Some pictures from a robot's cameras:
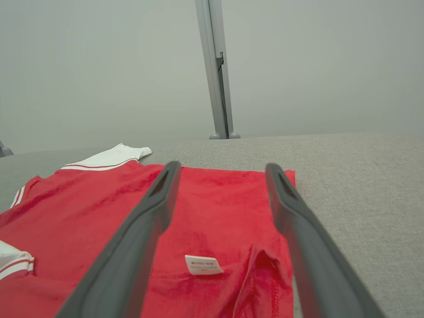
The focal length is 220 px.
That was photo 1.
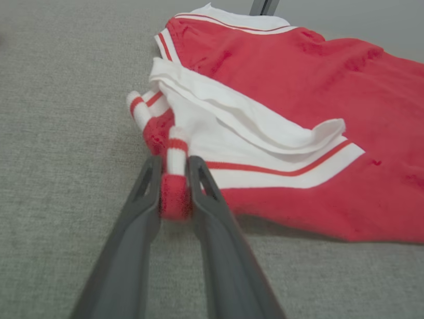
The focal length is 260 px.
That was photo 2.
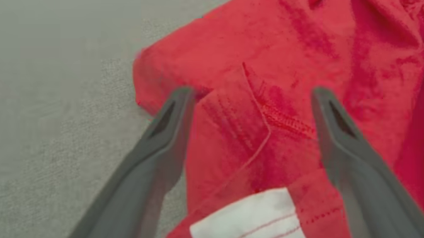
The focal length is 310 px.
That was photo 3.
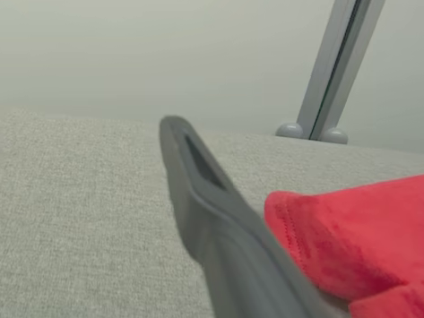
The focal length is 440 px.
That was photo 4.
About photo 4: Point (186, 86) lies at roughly 71 cm from the camera.
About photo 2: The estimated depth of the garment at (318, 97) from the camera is 23 cm.
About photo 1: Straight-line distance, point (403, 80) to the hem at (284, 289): 69 cm.
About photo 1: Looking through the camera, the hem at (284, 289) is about 16 cm away.
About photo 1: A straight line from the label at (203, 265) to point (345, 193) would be 20 cm long.
